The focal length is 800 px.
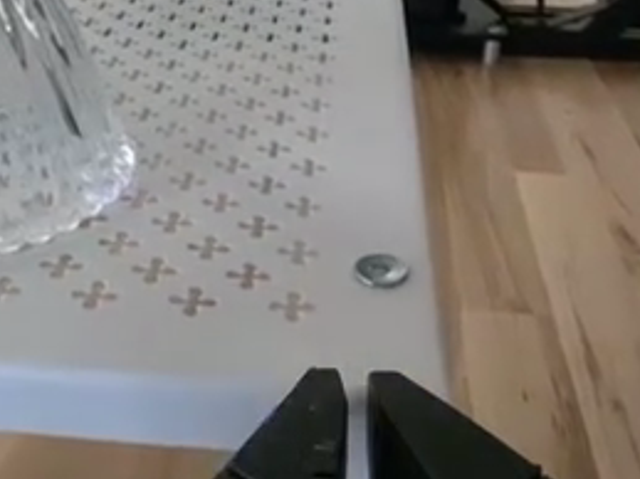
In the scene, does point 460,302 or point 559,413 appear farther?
point 460,302

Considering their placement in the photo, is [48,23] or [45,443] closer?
[48,23]

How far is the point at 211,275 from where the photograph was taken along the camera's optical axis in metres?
0.135

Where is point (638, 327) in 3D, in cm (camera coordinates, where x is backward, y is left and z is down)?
(-37.6, -14.7, 4.1)

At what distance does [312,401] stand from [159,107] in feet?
0.386

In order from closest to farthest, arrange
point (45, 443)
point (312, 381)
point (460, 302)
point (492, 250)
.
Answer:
point (312, 381)
point (45, 443)
point (460, 302)
point (492, 250)

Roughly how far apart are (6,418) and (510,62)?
60.8 centimetres

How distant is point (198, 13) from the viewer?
0.251 metres

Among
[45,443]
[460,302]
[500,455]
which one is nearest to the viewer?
[500,455]

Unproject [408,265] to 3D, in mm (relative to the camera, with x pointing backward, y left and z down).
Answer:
(-140, -15, 5)

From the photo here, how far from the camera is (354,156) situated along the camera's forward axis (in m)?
0.173

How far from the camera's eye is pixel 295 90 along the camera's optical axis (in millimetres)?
203

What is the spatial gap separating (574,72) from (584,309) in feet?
1.047

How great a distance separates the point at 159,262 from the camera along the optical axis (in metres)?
0.138

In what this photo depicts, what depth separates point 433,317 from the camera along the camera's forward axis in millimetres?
129

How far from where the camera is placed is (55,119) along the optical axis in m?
0.143

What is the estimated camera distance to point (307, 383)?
0.099 metres

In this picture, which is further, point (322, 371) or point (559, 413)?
point (559, 413)

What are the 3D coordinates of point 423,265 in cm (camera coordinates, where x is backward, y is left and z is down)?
(-14.0, -1.8, 0.5)

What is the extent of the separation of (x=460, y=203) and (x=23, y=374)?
1.230 feet

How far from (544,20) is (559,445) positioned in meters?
0.455

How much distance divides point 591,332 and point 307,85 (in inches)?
8.87

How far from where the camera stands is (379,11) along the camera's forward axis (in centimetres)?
25.7
